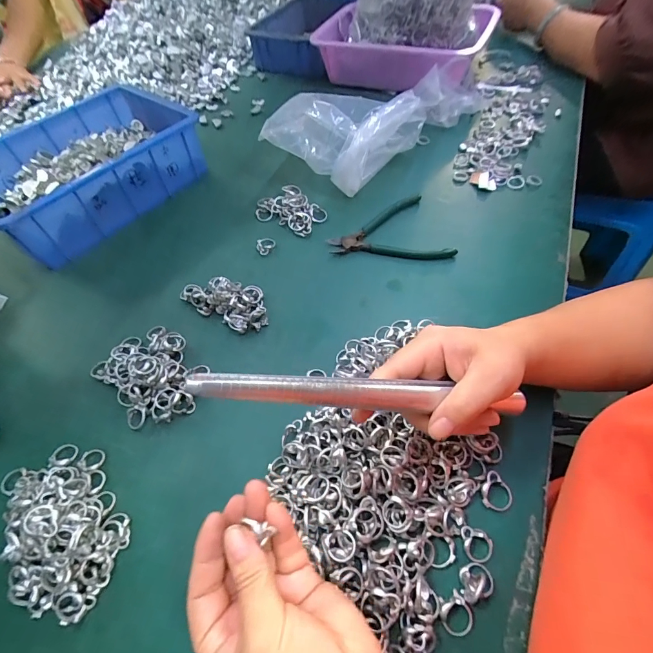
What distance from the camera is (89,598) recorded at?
0.852ft

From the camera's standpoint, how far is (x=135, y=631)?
0.25m

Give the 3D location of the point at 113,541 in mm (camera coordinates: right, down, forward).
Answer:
(-164, 165, 278)

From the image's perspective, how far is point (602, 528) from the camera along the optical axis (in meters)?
0.21

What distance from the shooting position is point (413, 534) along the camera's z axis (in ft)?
0.88

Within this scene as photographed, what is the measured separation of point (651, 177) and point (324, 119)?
68.4cm

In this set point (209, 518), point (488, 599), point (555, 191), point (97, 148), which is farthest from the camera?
point (97, 148)

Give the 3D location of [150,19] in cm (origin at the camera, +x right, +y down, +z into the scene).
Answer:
(-37.5, -65.2, 76.8)

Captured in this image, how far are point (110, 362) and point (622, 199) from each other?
964mm

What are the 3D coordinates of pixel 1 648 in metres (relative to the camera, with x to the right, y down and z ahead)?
(-0.229, 0.226, 0.254)

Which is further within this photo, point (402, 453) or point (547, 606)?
point (402, 453)

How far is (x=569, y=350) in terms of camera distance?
0.28 m

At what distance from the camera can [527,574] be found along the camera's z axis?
0.26 metres

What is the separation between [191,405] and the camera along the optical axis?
0.34 metres

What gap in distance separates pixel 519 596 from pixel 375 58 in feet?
2.44

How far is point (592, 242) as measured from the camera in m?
1.15

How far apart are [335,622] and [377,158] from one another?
0.53m

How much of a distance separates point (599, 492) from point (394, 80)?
0.71 metres

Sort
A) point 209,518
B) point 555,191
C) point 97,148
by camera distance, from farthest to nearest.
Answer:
point 97,148
point 555,191
point 209,518

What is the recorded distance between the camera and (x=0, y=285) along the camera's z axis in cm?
45.8

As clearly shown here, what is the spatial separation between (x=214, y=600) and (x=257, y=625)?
0.04 m

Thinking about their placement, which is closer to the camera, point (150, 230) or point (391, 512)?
point (391, 512)

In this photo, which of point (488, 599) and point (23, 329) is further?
point (23, 329)
